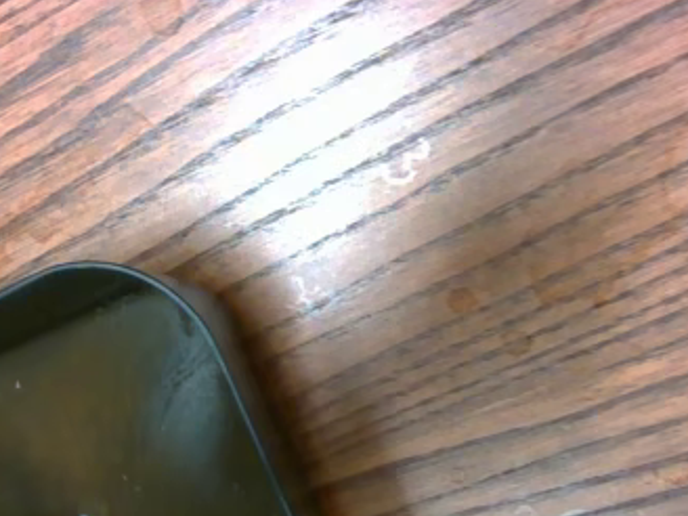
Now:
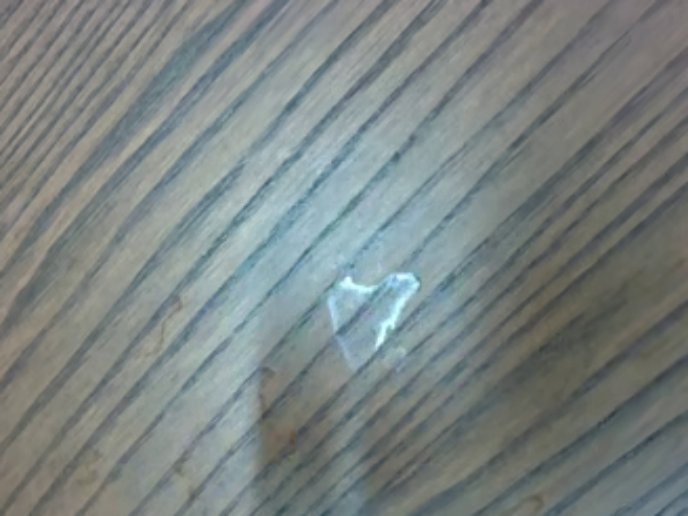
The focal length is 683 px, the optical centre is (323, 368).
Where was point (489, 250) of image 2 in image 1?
out of view
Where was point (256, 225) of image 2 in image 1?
out of view
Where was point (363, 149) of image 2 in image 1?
out of view
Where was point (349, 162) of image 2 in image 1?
out of view
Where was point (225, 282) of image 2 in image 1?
out of view
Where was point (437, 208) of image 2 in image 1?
out of view
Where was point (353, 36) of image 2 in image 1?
out of view
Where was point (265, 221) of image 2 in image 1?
out of view
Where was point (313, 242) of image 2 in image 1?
out of view
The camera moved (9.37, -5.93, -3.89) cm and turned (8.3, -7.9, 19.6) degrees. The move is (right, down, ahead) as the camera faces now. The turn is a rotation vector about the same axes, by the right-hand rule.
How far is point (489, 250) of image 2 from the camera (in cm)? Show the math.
Match in image 1: out of view, so can't triangulate
Depth by eye ~ 16.5 cm
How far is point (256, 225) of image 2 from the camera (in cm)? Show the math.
Match in image 1: out of view, so can't triangulate
Depth by eye ~ 17.5 cm
